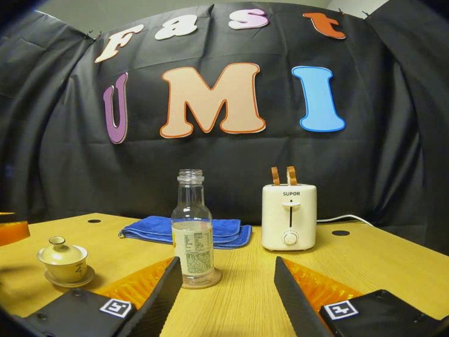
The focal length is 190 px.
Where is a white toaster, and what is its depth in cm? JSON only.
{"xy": [289, 212], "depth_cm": 37.9}
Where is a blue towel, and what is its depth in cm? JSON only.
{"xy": [151, 229], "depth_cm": 49.0}
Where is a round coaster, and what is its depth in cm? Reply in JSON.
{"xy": [90, 273], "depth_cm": 20.8}
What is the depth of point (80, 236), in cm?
41.0
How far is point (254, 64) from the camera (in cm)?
58.1
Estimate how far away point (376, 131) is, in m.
0.539
